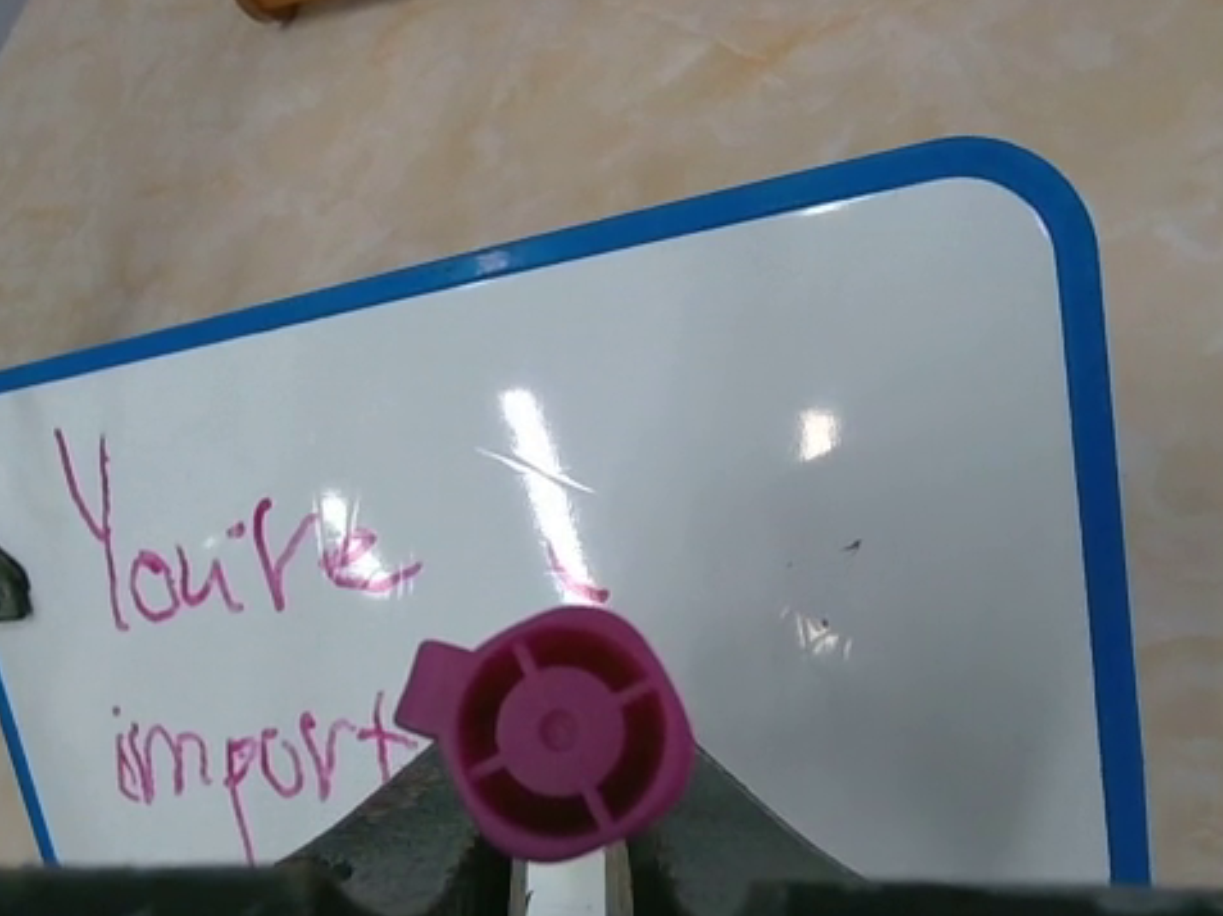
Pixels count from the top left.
Q1. Which one is more in the foreground, the pink marker or the whiteboard? Answer in a sentence.
A1. Out of the pink marker and the whiteboard, closest to the camera is the pink marker.

Q2. What's the minimum gripper opening that fits around the pink marker? [centimetres] Answer in a sentence.
A2. The real width of the pink marker is roughly 1.7 centimeters.

Q3. How distant is the pink marker at 560,722 from the whiteboard at 788,419? [centimetres] Answer in a sentence.
A3. From the whiteboard at 788,419 to the pink marker at 560,722 it is 11.2 centimeters.

